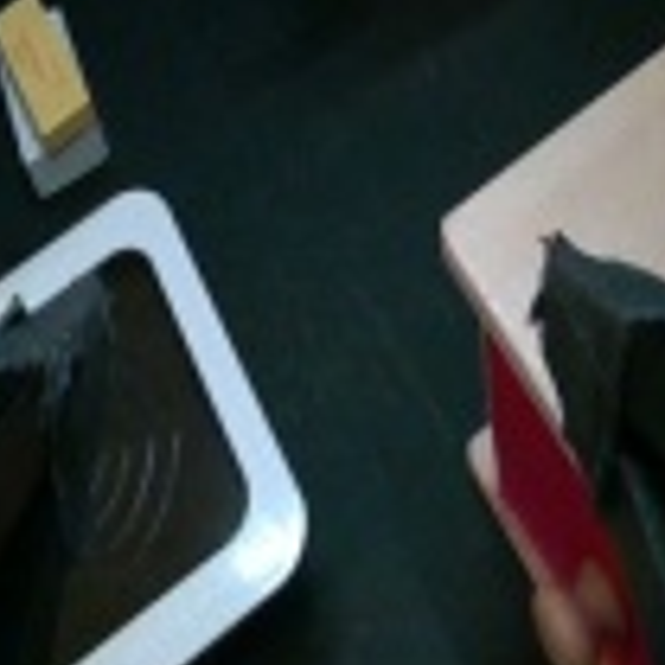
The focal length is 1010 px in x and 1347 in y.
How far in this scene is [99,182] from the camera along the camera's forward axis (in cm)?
47.9

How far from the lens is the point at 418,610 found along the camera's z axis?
36.0cm

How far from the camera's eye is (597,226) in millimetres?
279

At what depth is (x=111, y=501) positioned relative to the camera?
0.364 meters
